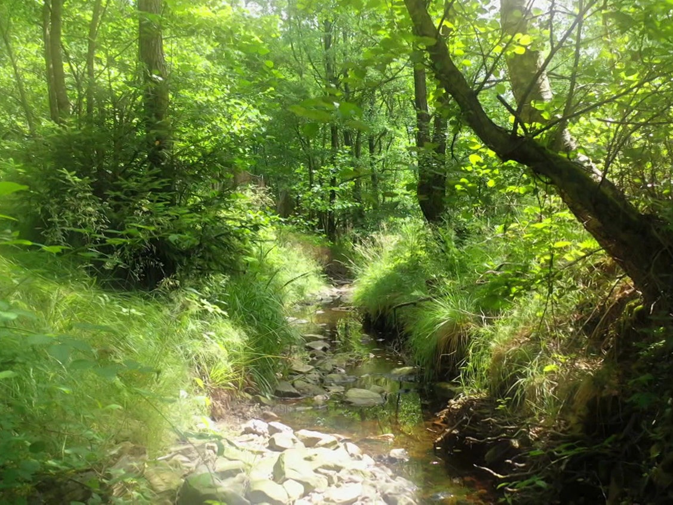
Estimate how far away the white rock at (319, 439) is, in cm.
448.4
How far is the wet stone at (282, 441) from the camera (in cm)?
423.4
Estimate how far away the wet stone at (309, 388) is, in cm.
595.7
